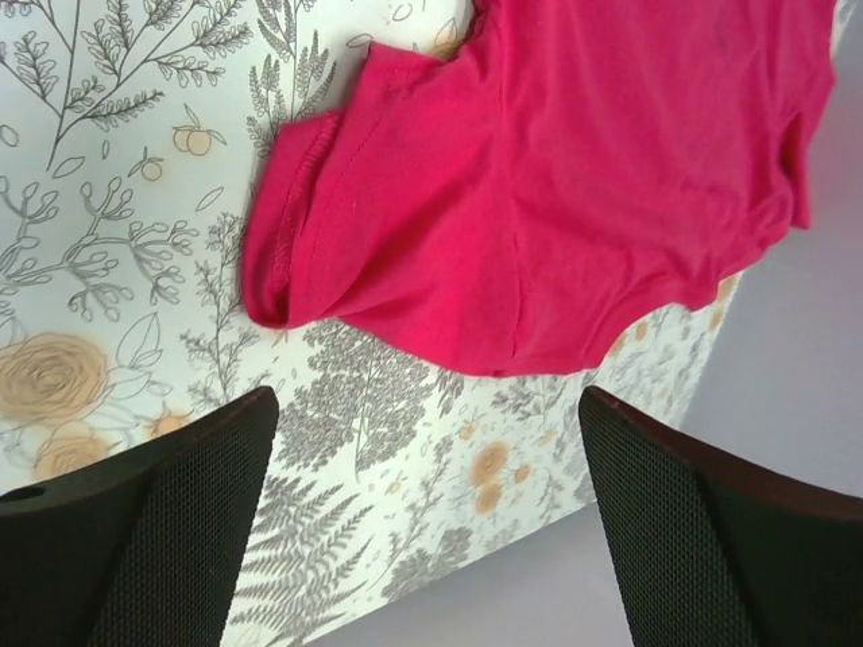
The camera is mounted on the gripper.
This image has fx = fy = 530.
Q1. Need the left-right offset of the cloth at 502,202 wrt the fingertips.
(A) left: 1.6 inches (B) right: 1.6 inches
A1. (B) right: 1.6 inches

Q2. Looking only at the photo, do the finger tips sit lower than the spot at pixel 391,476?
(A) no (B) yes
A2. (A) no

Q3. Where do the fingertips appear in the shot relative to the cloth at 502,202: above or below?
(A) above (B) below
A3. (B) below

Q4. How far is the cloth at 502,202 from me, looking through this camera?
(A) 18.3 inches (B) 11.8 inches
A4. (B) 11.8 inches

